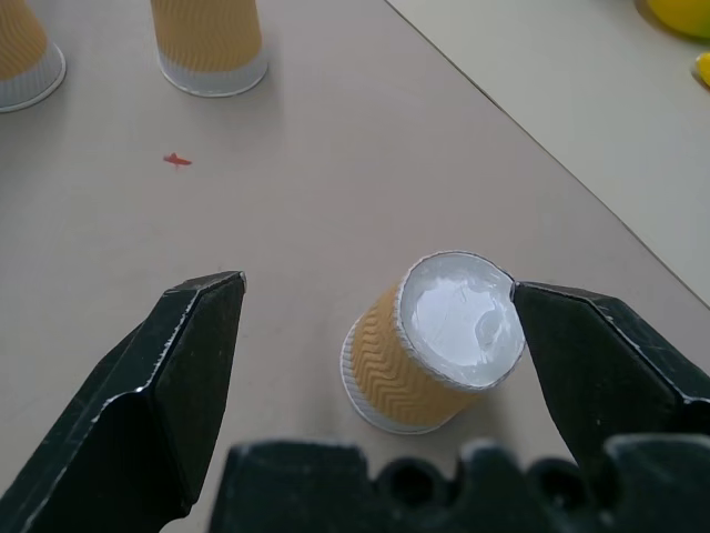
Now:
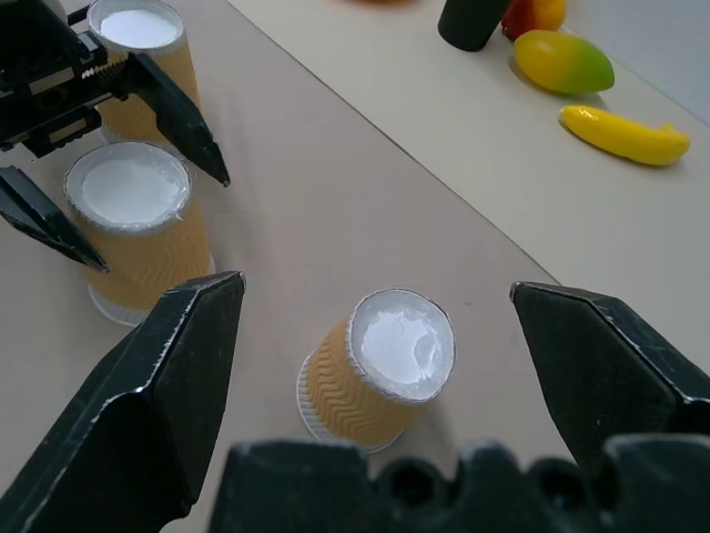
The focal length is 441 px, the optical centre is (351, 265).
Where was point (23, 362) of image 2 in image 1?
[70, 294]
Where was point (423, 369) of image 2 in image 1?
[484, 350]
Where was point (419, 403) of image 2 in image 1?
[475, 390]
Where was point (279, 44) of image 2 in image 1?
out of view
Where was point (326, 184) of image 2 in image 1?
[397, 133]
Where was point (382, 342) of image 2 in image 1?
[437, 313]
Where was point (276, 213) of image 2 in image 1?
[339, 161]
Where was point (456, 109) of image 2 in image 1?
[560, 54]
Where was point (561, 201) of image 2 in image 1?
[682, 169]
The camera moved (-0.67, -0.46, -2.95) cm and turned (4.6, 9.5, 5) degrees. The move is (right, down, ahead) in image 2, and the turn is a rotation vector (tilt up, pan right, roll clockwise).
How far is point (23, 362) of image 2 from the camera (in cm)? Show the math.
Match in image 1: (70, 294)
Lens distortion: small
Corrected for the turn = (70, 294) rotated by (-4.6, -9.5, -5) degrees = (-44, 368)
Disparity in x = -44 - 23 = -67 px
Pixels from centre = -44 - 351 = -395 px
Depth = (focal length * move right - pixels from centre * move ahead) / disparity = (441 * (-0.67) - (-395) * (-2.95)) / (-67) = (-295.47 - 1165.25) / (-67) = -1460.72 / (-67) = 21.8 cm
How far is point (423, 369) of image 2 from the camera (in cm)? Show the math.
Match in image 1: (484, 350)
Lens distortion: small
Corrected for the turn = (484, 350) rotated by (-4.6, -9.5, -5) degrees = (417, 375)
Disparity in x = 417 - 423 = -6 px, too small to triangulate
Estimated depth ~ 18.8 cm
